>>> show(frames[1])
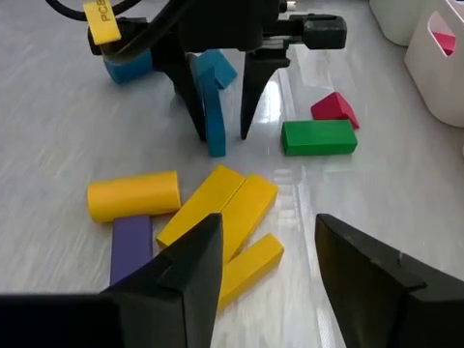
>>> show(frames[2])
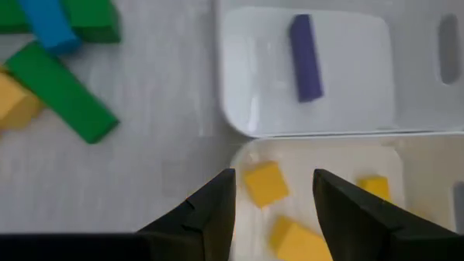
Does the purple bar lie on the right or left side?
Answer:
Right
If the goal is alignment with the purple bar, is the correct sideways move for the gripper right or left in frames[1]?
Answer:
Left
